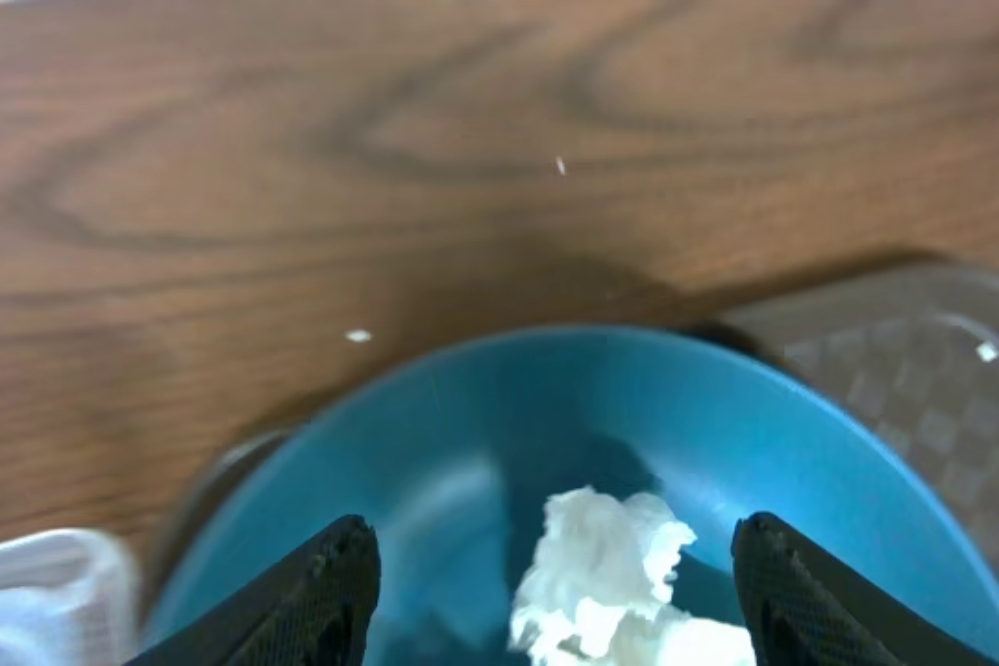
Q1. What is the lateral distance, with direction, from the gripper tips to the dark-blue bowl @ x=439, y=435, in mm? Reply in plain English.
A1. Looks like 31 millimetres to the left.

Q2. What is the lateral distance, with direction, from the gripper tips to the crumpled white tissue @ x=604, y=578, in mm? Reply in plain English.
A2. Looks like 13 millimetres to the right.

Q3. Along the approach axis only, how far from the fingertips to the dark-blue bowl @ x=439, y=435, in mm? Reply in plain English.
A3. Approximately 71 millimetres.

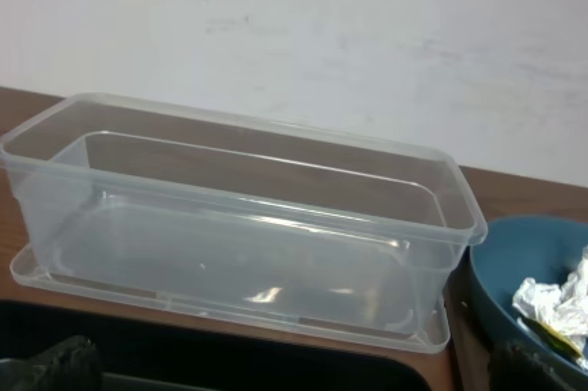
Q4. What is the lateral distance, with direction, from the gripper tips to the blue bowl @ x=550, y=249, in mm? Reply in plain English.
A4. Looks like 238 millimetres to the right.

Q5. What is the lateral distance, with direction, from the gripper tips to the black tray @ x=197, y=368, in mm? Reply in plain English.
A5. Looks like 58 millimetres to the left.

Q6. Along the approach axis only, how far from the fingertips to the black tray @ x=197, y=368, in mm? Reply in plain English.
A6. Approximately 123 millimetres.

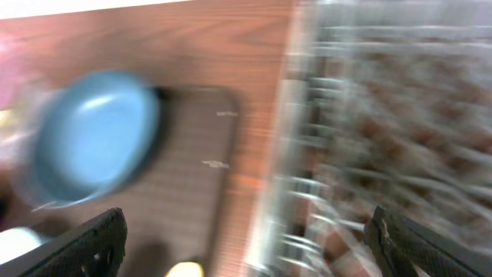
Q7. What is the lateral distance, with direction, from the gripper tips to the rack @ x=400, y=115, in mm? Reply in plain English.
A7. Looks like 176 millimetres to the right.

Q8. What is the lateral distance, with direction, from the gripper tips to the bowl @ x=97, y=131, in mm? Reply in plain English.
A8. Looks like 234 millimetres to the left.

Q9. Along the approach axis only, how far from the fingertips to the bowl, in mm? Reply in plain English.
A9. Approximately 288 millimetres.

